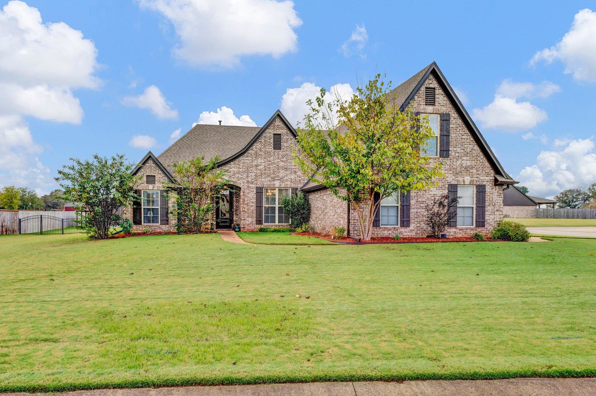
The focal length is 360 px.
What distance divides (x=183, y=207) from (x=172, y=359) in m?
15.8

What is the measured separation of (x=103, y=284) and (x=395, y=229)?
12.0m

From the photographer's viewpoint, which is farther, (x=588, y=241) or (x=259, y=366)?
(x=588, y=241)

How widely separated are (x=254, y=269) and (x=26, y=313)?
459 centimetres

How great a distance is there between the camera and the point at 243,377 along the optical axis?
333 cm

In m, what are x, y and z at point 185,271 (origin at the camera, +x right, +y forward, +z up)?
(-2.65, 8.55, -1.73)

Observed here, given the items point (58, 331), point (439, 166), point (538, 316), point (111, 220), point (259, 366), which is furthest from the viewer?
point (111, 220)

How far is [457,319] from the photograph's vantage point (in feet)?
16.9

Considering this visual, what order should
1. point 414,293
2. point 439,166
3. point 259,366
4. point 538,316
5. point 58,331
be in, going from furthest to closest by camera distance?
1. point 439,166
2. point 414,293
3. point 538,316
4. point 58,331
5. point 259,366

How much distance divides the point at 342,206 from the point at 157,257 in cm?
828

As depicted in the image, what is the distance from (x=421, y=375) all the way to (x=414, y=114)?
14464 mm

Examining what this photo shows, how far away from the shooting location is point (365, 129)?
47.0 feet

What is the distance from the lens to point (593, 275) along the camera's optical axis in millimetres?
8599

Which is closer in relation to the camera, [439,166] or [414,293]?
[414,293]

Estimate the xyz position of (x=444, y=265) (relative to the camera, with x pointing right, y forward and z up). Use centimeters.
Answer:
(381, 961, -175)

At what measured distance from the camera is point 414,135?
14.3 meters

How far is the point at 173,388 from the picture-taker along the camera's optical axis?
10.5 feet

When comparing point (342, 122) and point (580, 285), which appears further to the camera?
point (342, 122)

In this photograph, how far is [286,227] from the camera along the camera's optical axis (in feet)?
67.0

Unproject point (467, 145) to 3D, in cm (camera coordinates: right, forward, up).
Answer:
(766, 1672, 238)

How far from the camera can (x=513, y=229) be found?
16.1 m

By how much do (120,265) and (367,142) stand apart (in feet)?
31.5

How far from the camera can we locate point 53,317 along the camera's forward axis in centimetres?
507
